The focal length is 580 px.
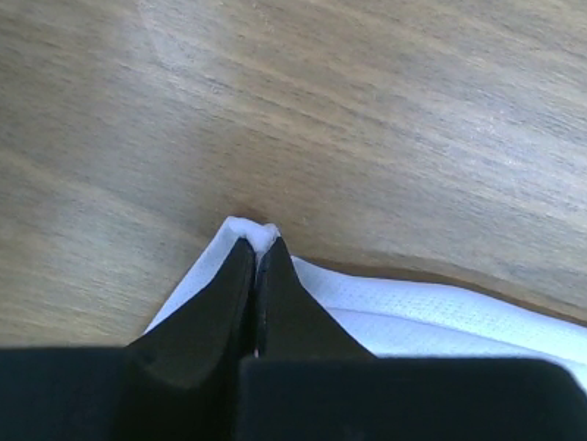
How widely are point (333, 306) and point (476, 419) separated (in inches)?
4.97

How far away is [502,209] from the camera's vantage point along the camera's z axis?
6.02 inches

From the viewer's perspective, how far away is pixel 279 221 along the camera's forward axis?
0.152m

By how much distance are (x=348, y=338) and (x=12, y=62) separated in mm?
110

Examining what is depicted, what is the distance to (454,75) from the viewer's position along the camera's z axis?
5.60 inches

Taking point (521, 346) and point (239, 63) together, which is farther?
point (521, 346)

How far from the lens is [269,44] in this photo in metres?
0.139

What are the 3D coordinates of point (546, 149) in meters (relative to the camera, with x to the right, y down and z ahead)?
(0.066, -0.019, 0.148)

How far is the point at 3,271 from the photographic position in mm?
154

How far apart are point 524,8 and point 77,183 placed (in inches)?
4.77

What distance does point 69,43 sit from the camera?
137 millimetres

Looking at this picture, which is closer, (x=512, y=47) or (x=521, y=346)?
(x=512, y=47)

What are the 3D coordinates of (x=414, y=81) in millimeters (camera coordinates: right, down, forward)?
(30, -35, 142)

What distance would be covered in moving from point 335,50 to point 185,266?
0.225 feet

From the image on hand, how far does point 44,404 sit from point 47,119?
0.412 feet

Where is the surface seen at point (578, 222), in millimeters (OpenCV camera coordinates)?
(76, 0, 155)

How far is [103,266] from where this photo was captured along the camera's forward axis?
0.154 meters

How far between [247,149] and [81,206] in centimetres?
4.6

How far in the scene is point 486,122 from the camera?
146 mm

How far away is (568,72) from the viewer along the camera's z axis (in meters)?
0.143
